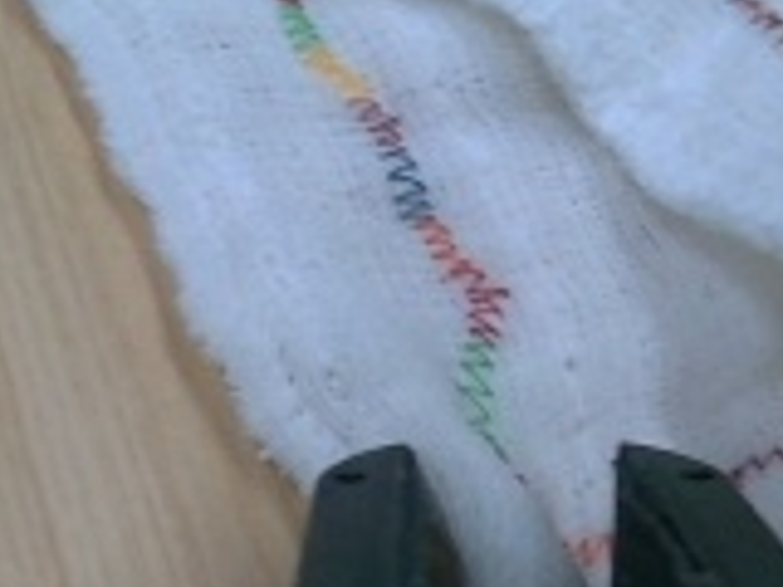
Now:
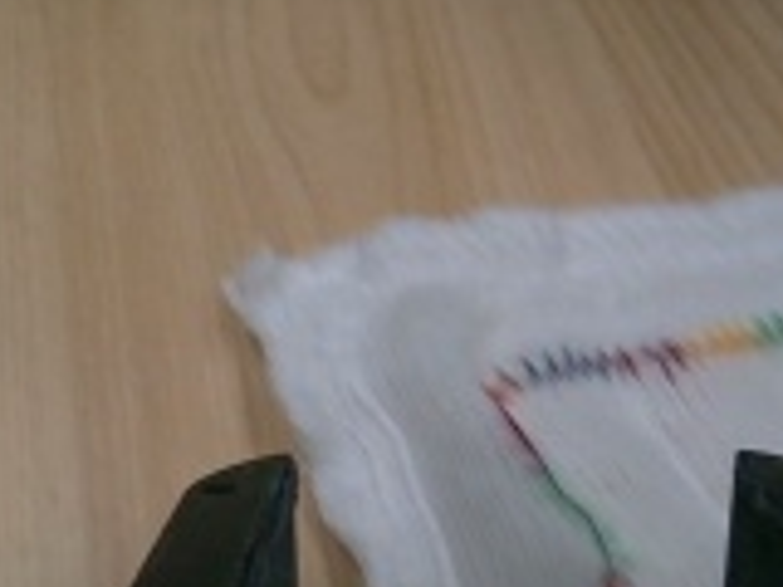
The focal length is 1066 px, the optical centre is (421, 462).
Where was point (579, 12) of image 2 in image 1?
out of view
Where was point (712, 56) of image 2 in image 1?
out of view
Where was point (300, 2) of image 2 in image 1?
out of view
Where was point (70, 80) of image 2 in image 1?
out of view
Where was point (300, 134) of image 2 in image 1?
out of view
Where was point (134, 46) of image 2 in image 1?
out of view
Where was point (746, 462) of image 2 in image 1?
on the gripper
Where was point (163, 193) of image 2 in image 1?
out of view
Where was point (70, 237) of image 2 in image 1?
out of view
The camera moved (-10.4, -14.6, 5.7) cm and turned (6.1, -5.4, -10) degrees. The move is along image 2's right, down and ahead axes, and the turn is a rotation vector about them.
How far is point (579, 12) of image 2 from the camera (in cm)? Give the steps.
Match in image 1: out of view, so can't triangulate
Depth by eye ≈ 18.6 cm
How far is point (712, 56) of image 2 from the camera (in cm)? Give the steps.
Match in image 1: out of view, so can't triangulate
Depth by eye ≈ 18.3 cm
